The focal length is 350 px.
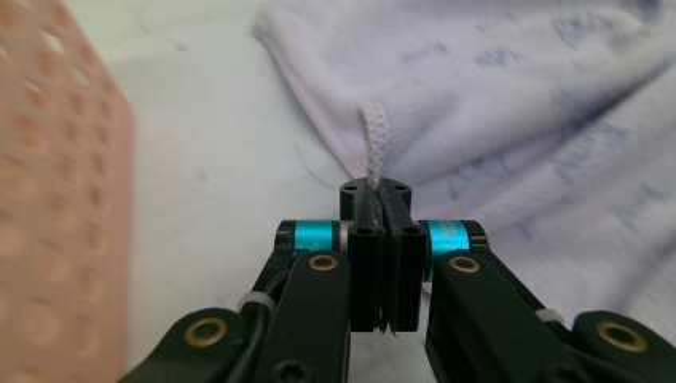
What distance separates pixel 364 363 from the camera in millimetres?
105

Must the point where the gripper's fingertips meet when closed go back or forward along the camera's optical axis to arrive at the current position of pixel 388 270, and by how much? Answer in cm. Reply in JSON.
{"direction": "back", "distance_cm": 3.5}

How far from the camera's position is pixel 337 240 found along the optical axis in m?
0.082

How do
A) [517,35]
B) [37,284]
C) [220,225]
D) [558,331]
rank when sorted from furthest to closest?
[517,35] > [220,225] > [37,284] > [558,331]

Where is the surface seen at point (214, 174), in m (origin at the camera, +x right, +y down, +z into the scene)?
(-0.053, -0.007, 0.149)

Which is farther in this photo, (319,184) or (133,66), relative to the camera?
(133,66)

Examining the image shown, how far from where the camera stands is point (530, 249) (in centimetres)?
10.4

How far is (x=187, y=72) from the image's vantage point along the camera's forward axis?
0.191 meters

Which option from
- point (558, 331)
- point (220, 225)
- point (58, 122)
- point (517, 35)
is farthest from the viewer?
point (517, 35)

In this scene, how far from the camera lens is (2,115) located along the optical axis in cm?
8.3

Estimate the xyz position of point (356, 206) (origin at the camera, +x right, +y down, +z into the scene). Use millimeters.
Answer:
(5, 4, 90)

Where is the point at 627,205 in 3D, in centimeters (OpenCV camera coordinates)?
(9.2, 0.4, 10.9)

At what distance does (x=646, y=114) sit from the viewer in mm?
149

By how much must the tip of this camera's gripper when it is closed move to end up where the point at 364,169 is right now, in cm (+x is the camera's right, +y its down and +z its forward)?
(0.0, -1.5, 1.5)

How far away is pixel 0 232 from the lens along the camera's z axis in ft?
0.245

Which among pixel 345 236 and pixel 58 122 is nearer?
pixel 345 236

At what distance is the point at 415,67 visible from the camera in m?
0.180

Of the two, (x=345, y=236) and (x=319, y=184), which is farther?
(x=319, y=184)

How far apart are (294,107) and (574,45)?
5.96 inches

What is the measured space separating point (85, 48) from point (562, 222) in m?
0.184

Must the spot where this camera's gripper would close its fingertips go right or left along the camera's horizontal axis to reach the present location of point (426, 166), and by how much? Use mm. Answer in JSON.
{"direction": "right", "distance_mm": 22}

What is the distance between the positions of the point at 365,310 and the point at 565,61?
17.1 centimetres

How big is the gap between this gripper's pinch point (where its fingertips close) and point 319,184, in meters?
0.036

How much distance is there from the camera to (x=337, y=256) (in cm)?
7.2

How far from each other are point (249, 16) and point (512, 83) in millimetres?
163

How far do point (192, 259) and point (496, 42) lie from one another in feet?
0.612

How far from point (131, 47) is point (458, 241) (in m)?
0.223
